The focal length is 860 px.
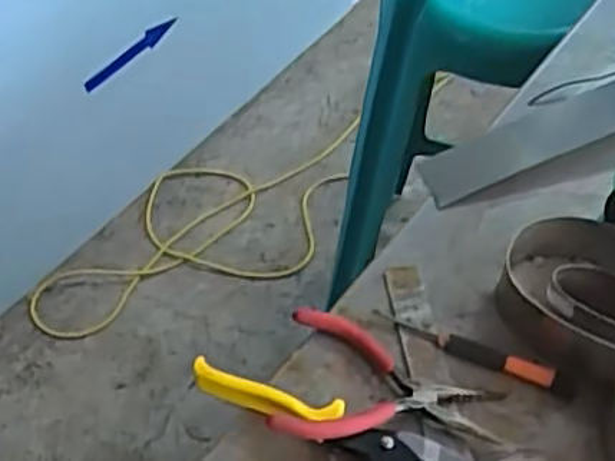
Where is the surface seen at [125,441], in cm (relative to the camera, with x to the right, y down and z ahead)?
(-28.8, 33.4, 134.9)

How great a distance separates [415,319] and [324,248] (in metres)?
0.95

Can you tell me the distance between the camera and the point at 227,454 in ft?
1.86

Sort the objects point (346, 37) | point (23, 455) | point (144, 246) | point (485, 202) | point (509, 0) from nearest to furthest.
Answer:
point (485, 202) < point (509, 0) < point (23, 455) < point (144, 246) < point (346, 37)

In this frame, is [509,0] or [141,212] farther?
[141,212]

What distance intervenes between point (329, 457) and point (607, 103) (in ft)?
1.30

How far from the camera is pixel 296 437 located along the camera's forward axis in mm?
569

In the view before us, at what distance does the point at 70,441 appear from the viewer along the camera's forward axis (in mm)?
1329

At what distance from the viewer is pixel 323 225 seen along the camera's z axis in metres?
1.59

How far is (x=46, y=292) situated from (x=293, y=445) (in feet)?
3.40

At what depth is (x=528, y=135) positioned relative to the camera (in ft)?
2.46

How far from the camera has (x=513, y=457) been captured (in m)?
0.54

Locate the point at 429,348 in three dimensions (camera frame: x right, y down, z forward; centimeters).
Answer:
(8.5, 8.3, 60.3)

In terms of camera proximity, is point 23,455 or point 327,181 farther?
point 327,181

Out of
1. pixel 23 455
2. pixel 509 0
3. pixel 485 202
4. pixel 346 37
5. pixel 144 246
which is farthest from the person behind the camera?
pixel 346 37

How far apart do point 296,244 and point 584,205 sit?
0.94 metres

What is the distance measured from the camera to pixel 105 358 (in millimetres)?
1430

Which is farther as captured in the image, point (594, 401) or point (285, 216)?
point (285, 216)

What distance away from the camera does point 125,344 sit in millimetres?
1459

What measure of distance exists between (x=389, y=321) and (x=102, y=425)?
85.8 centimetres

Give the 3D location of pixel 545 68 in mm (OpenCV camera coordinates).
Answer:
(214, -147, 780)

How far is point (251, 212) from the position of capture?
5.237 feet

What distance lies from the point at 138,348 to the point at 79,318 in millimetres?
127
